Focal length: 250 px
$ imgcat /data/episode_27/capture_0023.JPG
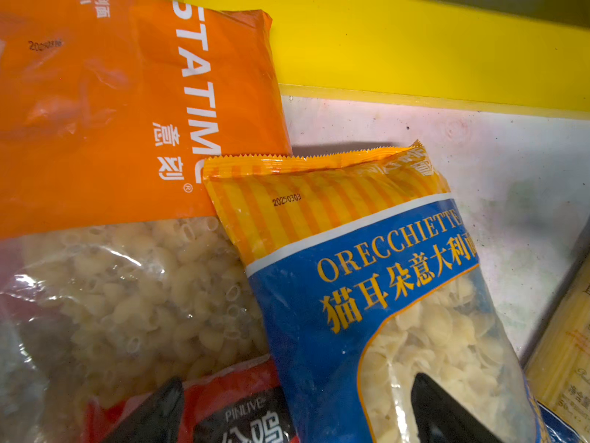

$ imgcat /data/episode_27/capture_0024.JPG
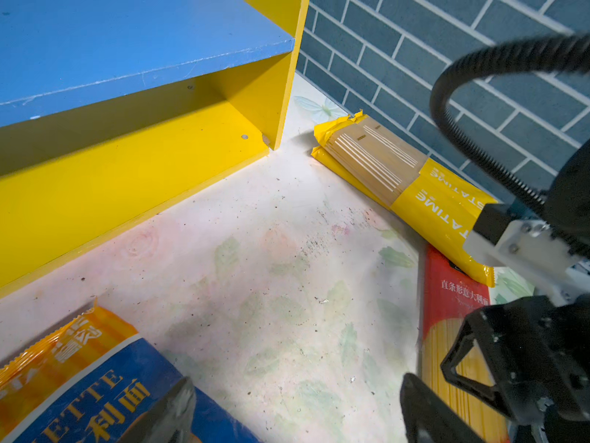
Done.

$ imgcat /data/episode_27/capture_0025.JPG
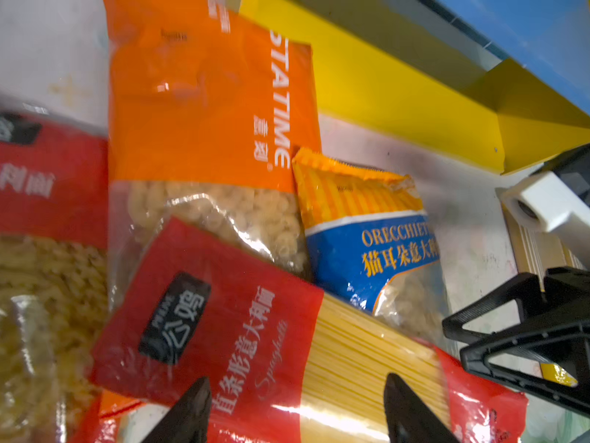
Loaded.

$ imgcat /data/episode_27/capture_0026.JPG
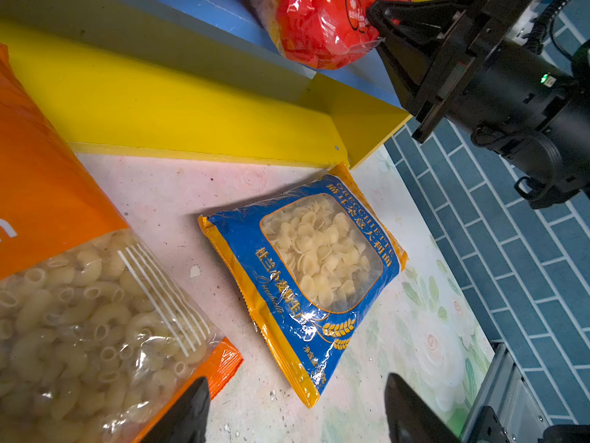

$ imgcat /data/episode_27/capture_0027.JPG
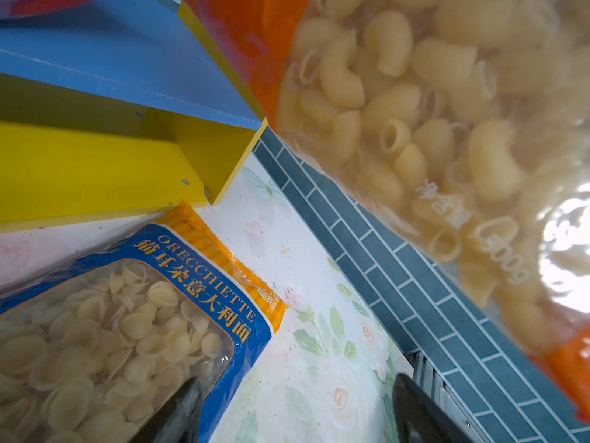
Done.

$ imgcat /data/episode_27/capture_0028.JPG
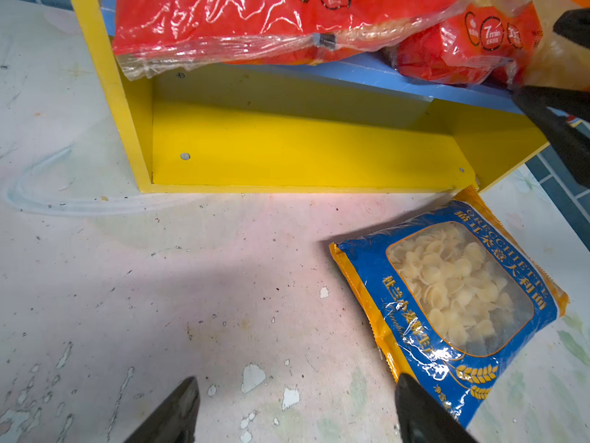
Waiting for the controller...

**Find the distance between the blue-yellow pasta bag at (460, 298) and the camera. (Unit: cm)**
It's about 23.9cm away.

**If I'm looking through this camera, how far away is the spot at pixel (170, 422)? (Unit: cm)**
About 6.7cm from the camera.

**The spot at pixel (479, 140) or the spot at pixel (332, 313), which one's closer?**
Looks like the spot at pixel (332, 313).

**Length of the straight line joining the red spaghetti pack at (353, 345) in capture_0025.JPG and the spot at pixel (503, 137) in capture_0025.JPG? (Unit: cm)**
Looks like 51.2cm.

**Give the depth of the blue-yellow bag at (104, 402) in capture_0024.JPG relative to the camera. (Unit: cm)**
I'd say 14.7cm.

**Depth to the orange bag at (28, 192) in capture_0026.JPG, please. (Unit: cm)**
Around 14.5cm.

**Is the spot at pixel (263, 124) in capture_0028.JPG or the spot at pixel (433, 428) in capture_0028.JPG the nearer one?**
The closer one is the spot at pixel (433, 428) in capture_0028.JPG.

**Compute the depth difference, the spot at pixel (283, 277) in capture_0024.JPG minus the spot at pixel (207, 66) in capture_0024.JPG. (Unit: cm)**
Close to 5.4cm.

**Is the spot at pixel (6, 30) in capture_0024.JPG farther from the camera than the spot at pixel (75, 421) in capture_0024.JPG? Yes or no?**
yes

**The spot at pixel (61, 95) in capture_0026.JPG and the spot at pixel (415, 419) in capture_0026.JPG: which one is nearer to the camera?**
The spot at pixel (415, 419) in capture_0026.JPG, I think.

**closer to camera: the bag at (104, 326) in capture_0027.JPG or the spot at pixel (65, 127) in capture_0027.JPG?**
The bag at (104, 326) in capture_0027.JPG.

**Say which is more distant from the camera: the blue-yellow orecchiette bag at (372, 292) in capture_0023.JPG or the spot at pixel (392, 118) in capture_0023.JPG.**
the spot at pixel (392, 118) in capture_0023.JPG

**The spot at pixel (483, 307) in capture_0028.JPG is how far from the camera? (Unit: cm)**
Depth: 23.9cm.

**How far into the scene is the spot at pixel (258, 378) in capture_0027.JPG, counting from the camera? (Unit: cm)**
Around 26.1cm.

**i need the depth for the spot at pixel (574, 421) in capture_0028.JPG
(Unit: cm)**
I'd estimate 26.3cm.

